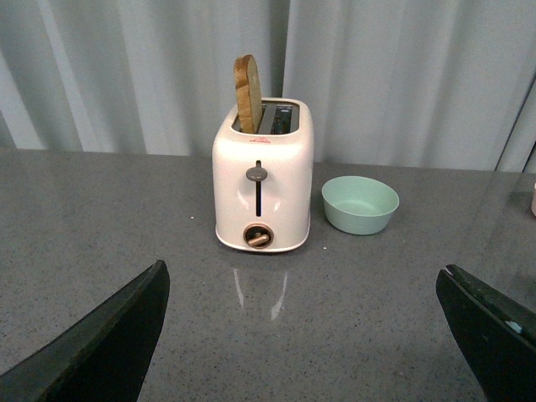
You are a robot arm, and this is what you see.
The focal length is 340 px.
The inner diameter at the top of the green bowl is 11.9 centimeters.
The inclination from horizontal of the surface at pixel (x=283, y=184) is 89°.
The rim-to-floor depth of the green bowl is 4.2 centimeters.
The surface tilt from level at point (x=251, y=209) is 89°.
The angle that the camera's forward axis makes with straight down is 59°.
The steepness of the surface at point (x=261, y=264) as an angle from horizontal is 0°.
